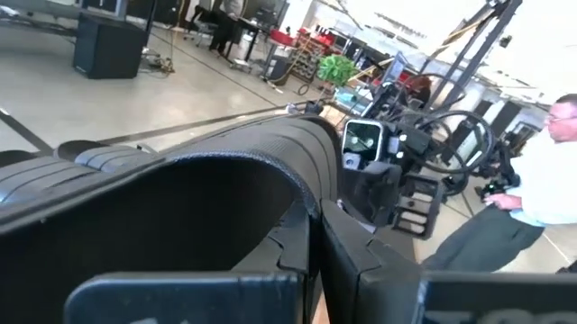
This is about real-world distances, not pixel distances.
point-to-point distance pixel (x=187, y=67)–pixel (x=70, y=94) - 2.01 m.
pixel (x=171, y=75) z-depth - 3.73 m.
camera-to-pixel (x=523, y=120) distance - 3.71 m.
depth reading for pixel (x=187, y=67) - 4.20 m.
